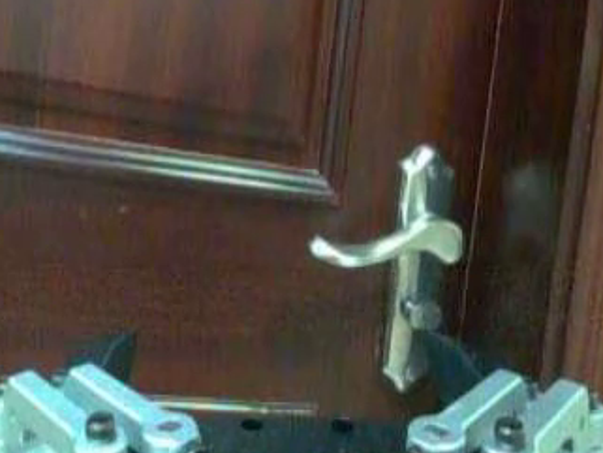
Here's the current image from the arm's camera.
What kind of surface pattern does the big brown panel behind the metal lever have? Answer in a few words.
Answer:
Dark wood grain
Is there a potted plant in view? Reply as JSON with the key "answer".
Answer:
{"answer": "no"}
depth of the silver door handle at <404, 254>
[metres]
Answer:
0.513 metres
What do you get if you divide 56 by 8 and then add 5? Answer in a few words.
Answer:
It comes to 12
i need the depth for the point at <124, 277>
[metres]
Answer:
0.474 metres
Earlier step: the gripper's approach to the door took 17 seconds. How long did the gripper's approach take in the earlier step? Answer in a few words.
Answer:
17 seconds
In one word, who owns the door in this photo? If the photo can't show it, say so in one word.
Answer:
Unknown
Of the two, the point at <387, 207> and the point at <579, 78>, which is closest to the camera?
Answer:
The point at <579, 78>
